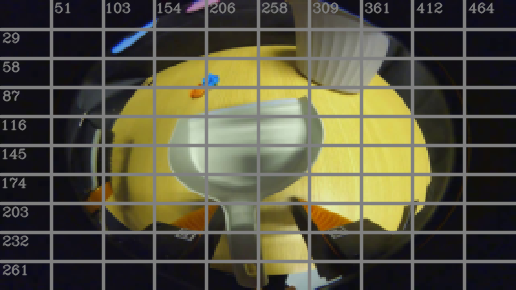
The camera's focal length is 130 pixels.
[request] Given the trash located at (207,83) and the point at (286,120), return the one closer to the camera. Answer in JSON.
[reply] {"estimate": "point at (286,120)"}
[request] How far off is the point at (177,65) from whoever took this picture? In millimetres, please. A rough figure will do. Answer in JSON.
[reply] {"estimate_mm": 359}
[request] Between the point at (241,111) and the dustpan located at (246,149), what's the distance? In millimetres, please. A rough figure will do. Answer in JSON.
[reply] {"estimate_mm": 62}
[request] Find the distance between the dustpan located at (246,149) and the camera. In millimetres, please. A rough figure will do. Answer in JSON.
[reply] {"estimate_mm": 166}
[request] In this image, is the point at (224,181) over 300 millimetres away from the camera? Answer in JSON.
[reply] {"estimate": false}
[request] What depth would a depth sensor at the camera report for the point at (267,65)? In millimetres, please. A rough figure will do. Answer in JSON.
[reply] {"estimate_mm": 261}
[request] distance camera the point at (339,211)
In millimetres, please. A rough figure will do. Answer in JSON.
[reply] {"estimate_mm": 122}
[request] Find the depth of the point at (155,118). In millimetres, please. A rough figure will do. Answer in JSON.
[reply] {"estimate_mm": 224}
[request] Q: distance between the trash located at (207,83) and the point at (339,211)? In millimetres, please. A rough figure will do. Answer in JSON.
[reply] {"estimate_mm": 343}
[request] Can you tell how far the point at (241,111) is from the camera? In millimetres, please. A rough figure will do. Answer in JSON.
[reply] {"estimate_mm": 174}
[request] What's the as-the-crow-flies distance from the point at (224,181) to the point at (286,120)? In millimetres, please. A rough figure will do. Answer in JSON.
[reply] {"estimate_mm": 122}
